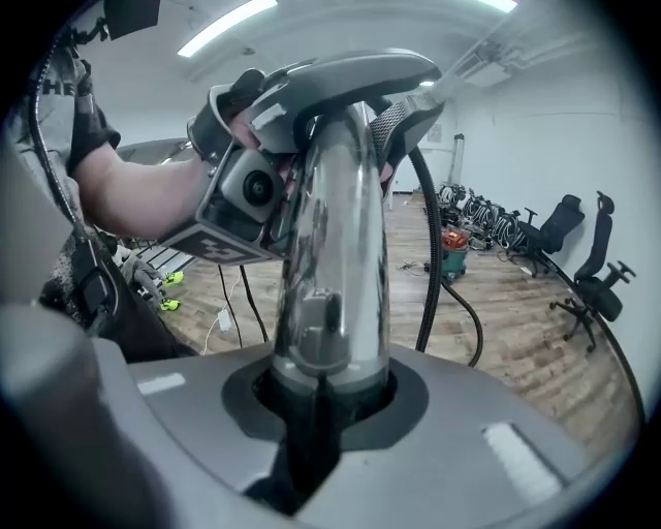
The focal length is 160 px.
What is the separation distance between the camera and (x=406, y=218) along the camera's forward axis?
107.83 inches

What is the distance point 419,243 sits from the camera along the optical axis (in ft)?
6.349

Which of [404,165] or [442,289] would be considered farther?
[404,165]

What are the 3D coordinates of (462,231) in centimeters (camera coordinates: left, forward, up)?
(-120.1, 117.1, 25.8)

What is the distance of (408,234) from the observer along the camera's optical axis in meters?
2.205

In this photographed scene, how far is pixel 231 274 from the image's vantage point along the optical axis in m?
1.796

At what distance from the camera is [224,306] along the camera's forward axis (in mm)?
1329

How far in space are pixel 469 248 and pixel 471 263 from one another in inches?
15.87

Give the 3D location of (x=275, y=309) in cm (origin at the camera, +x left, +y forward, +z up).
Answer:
(48.4, 127.7, -42.8)

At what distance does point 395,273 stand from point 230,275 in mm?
1938

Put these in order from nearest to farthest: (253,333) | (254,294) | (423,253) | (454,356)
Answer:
(454,356) < (253,333) < (254,294) < (423,253)

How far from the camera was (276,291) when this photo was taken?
4.814ft

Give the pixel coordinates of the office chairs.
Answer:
[590,278]

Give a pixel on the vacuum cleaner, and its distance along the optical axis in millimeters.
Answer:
(451,249), 1144 millimeters

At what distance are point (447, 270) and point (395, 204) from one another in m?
2.914

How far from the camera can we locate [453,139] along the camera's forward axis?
3.060 meters

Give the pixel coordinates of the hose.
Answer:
(434, 278)

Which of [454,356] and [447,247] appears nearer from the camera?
[454,356]

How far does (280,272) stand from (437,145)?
17.177ft

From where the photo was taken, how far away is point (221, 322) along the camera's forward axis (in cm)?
115.2
